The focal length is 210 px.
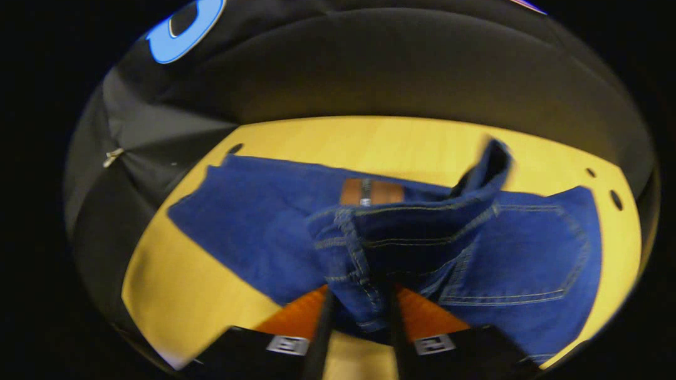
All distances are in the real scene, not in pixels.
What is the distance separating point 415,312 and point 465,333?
3.8cm

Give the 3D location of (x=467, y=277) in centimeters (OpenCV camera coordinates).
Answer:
(12.1, 9.3, 14.3)

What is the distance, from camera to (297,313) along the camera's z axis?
8.9 cm

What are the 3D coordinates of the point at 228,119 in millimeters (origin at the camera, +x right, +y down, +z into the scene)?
(-379, -275, 575)

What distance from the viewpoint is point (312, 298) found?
0.357 ft

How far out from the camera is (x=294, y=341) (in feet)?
0.19

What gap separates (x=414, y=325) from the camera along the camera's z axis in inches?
2.71

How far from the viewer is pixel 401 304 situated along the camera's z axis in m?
0.10

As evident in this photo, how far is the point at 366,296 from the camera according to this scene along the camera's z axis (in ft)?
0.38

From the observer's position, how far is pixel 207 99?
1.586 ft

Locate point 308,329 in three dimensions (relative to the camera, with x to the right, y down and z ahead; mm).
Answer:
(-16, 74, 72)

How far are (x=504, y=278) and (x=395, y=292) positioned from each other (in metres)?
0.13

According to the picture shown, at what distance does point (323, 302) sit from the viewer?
106mm

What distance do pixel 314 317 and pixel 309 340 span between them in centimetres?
2.3

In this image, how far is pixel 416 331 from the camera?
2.45 inches
